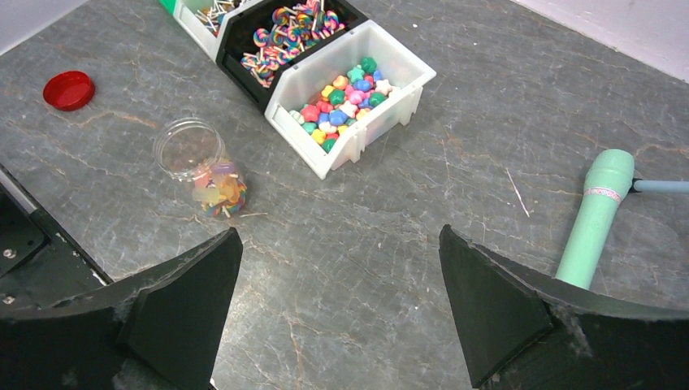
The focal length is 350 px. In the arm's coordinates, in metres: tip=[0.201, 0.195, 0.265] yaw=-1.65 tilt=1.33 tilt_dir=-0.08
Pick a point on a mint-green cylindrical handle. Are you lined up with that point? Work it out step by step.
Mint-green cylindrical handle: pixel (611, 172)
Where the gripper would land if it went straight down: (343, 312)
Offset right in the image ≈ 0.312 m
Offset up in the image ≈ 0.147 m
Image right, in the arm's axes = (cos(yaw), sin(yaw)) = (cos(-1.65), sin(-1.65)) = (-0.079, -0.997)
Image up, in the arm's axes = (-sin(yaw), cos(yaw)) = (0.997, -0.079)
Move = offset right · image right + offset up · image up = 0.312 · (-0.079, -0.997) + 0.147 · (0.997, -0.079) = (0.122, -0.323) m
Goal = tip + move = (0.201, 0.195) + (0.122, -0.323) = (0.323, -0.128) m
Length of the move = √(0.122² + (-0.323)²) = 0.345 m
Lined up (within 0.02 m)? 0.345 ≥ 0.02, so no
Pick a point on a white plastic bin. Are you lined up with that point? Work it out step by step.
White plastic bin: pixel (366, 41)
Where the gripper would land if it went straight down: (343, 312)
Offset right in the image ≈ 0.034 m
Offset up in the image ≈ 0.334 m
Image right, in the arm's axes = (cos(yaw), sin(yaw)) = (cos(-1.65), sin(-1.65)) = (-0.079, -0.997)
Image up, in the arm's axes = (-sin(yaw), cos(yaw)) = (0.997, -0.079)
Move = offset right · image right + offset up · image up = 0.034 · (-0.079, -0.997) + 0.334 · (0.997, -0.079) = (0.330, -0.060) m
Goal = tip + move = (0.201, 0.195) + (0.330, -0.060) = (0.531, 0.135) m
Length of the move = √(0.330² + (-0.060)²) = 0.335 m
Lined up (within 0.02 m)? 0.335 ≥ 0.02, so no
